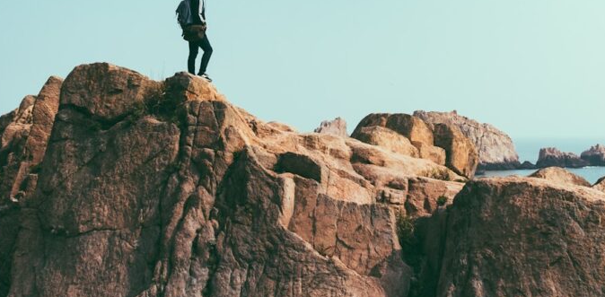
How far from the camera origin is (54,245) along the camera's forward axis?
22630mm

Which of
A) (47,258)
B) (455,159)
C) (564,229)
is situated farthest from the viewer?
(455,159)

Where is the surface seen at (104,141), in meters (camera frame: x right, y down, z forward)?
(-5.10, -0.19, 22.81)

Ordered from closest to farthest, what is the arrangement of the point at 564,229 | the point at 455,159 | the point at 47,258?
the point at 564,229, the point at 47,258, the point at 455,159

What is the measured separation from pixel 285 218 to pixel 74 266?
5537 mm

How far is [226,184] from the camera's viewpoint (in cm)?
2154

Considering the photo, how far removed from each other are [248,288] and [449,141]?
13.1 metres

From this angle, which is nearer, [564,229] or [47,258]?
[564,229]

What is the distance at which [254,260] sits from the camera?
2055 cm

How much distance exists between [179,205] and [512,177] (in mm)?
8039

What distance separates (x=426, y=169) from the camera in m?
25.4

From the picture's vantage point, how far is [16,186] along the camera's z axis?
25.1 metres

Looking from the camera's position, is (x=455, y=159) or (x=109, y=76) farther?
(x=455, y=159)

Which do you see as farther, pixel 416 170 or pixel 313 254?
pixel 416 170

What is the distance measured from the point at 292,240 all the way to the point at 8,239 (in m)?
8.68

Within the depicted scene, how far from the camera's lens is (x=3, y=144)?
26.2 metres

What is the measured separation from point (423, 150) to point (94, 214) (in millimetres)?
12211

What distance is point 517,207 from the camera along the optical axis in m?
18.7

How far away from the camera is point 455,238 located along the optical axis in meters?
19.7

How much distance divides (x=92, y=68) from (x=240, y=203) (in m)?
5.84

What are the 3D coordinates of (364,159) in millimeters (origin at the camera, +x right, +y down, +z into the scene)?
(1760, 304, 24534)

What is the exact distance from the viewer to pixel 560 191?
18.5m

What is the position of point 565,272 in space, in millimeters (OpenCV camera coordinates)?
(5507, 2601, 18174)
